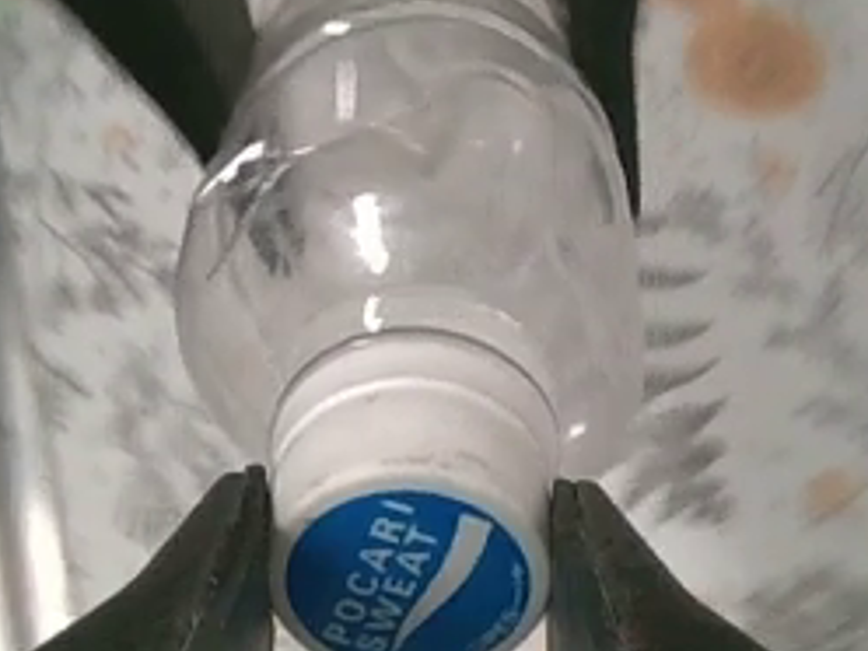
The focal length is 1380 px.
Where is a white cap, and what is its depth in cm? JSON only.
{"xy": [418, 442], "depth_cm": 13.8}
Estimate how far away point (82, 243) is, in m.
0.451
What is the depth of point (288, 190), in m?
0.170
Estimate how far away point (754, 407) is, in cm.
41.0
